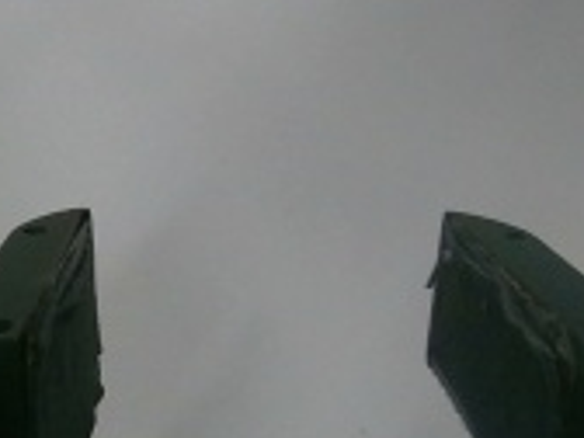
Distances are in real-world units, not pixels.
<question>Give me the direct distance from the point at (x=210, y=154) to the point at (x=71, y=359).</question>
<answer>About 11.8cm</answer>
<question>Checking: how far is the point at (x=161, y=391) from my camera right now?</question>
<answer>About 16.7cm</answer>
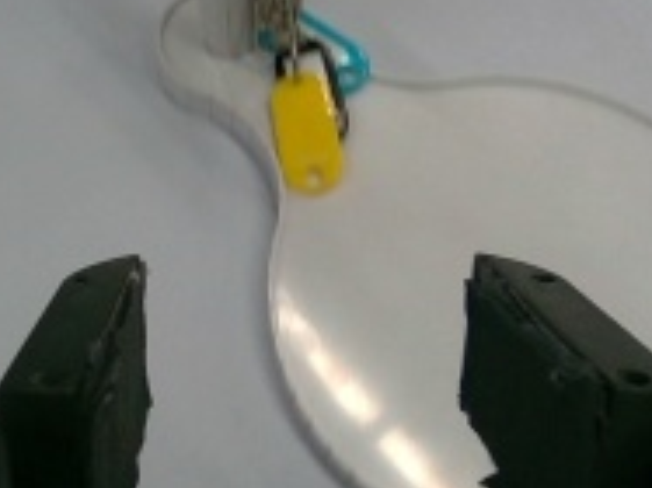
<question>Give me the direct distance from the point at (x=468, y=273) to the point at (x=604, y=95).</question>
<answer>About 9.2cm</answer>
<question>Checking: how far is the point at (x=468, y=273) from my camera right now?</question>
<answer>About 25.8cm</answer>
